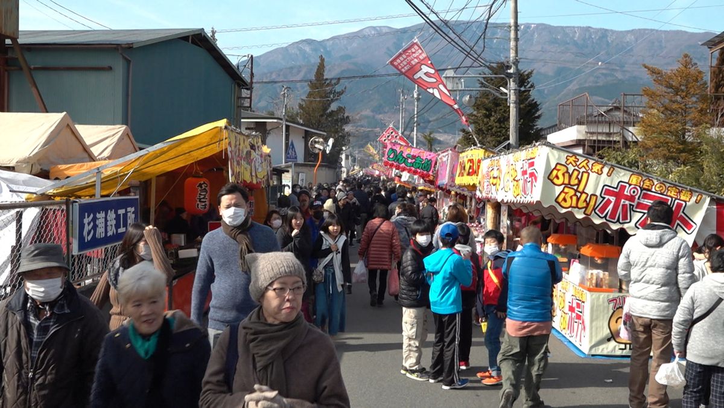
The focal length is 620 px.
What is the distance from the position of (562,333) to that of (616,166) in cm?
278

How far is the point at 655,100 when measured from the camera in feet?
62.7

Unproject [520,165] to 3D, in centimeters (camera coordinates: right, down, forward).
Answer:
(214, -52, 833)

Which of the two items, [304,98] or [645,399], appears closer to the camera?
[645,399]

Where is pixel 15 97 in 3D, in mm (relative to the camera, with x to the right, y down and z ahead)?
(-9191, -2816, 16375)

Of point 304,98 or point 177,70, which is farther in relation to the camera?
point 304,98

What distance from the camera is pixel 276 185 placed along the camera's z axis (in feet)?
96.0

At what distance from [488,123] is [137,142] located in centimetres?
2371

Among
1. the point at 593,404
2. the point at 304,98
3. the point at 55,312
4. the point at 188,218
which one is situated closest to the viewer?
the point at 55,312

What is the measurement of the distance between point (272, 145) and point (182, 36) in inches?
914

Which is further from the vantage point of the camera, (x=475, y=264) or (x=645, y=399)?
(x=475, y=264)

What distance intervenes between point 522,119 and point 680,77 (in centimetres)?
1680

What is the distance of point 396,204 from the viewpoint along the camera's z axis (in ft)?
47.3

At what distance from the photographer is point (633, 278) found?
5.83 metres

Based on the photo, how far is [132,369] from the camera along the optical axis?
2.83 metres

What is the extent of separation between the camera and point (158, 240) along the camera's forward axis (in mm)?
5027

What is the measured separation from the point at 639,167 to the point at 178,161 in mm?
13290

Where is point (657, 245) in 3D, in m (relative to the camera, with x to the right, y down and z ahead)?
(2.71, 0.38, 5.65)

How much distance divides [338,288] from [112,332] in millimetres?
5552

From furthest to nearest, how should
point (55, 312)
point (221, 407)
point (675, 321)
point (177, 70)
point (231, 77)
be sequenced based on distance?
point (231, 77) > point (177, 70) > point (675, 321) > point (55, 312) > point (221, 407)

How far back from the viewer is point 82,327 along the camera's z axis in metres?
3.40

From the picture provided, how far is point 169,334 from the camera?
294 cm

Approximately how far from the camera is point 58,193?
7633 millimetres
